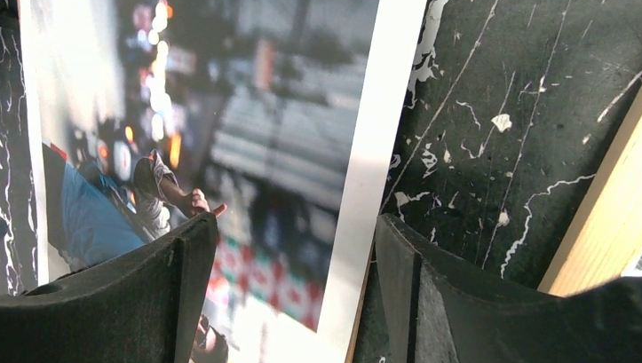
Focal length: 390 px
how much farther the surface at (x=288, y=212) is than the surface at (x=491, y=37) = 5.4 centimetres.
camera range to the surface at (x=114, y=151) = 25.2 centimetres.
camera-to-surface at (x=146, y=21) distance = 21.4 centimetres.
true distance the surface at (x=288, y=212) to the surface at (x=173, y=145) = 8.5 centimetres.
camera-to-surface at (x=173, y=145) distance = 22.3 centimetres.
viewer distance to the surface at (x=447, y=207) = 15.5 centimetres.
